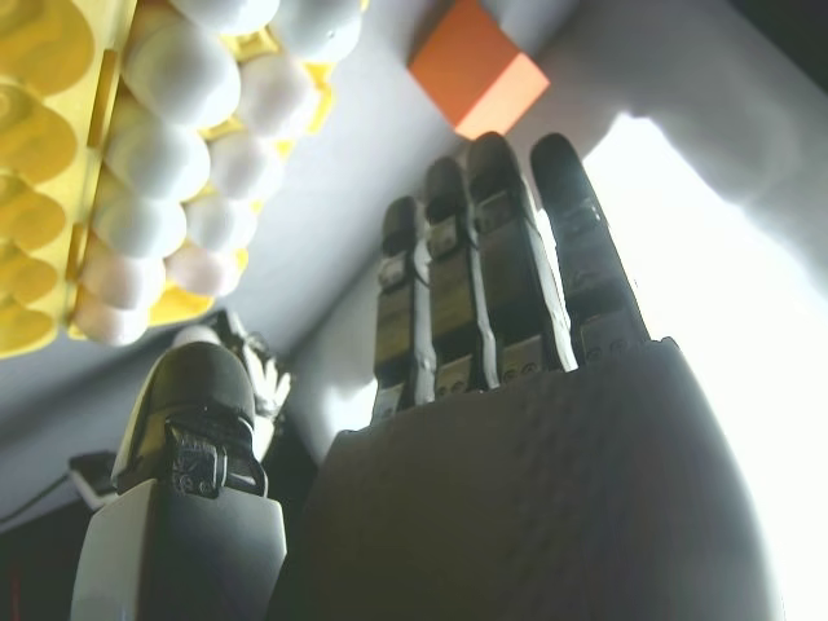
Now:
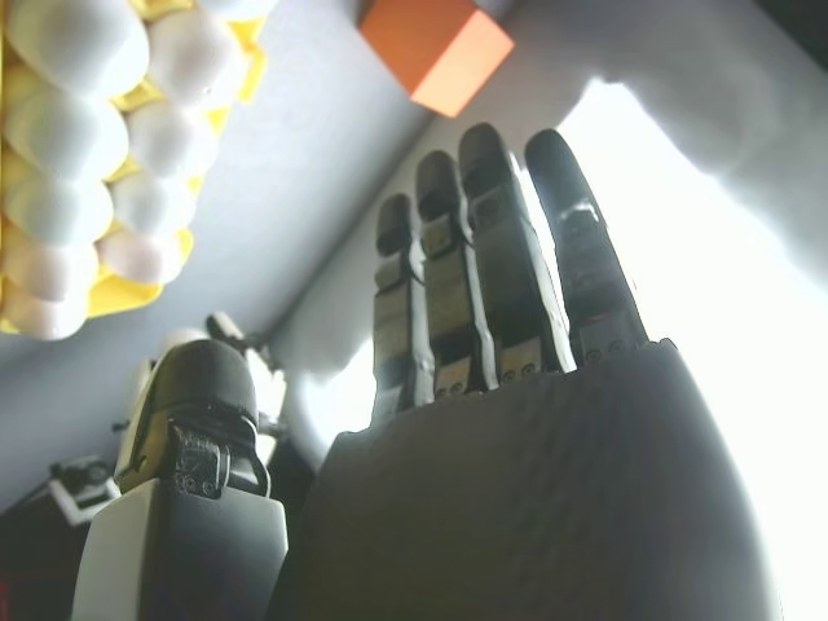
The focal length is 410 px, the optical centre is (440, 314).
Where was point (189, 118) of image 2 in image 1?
[263, 147]
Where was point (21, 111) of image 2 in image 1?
[123, 138]
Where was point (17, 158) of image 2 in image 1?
[112, 179]
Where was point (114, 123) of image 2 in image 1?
[200, 150]
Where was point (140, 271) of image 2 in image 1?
[201, 283]
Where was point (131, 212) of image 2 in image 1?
[200, 231]
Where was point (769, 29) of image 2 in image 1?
[789, 71]
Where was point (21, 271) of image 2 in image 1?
[98, 280]
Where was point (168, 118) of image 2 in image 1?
[246, 147]
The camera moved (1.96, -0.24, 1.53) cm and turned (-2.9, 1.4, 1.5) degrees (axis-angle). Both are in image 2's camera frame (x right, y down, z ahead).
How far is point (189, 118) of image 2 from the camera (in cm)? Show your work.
Match in image 1: (263, 147)
Lens distortion: too large to triangulate
Depth ≈ 19.1 cm
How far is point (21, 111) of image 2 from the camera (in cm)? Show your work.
Match in image 1: (123, 138)
Lens distortion: too large to triangulate
Depth ≈ 15.1 cm
